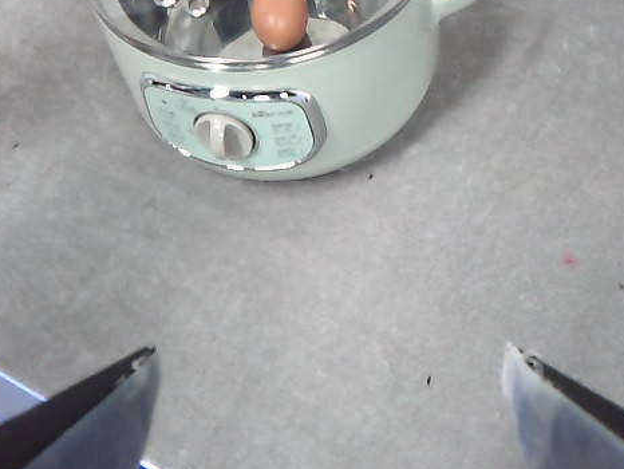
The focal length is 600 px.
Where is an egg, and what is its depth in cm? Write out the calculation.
Position in the image: (281, 10)
Edge pixels: (252, 19), (306, 10)
Apparent span = √((306 - 252)² + (19 - 10)²) = 55 px
Actual span ≈ 4.0 cm
Distance from the camera = focal length · actual span / apparent span = 600 · 4.0 / 55 = 43.6 cm
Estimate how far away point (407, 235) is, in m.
0.445
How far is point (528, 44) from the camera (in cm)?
52.0
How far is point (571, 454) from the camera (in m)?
0.105
